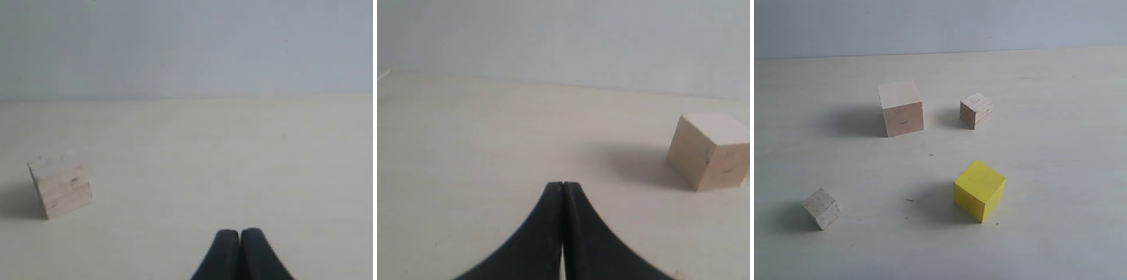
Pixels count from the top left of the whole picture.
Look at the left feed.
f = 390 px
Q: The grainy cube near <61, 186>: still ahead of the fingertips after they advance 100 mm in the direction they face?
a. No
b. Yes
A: b. Yes
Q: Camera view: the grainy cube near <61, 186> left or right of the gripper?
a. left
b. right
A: a. left
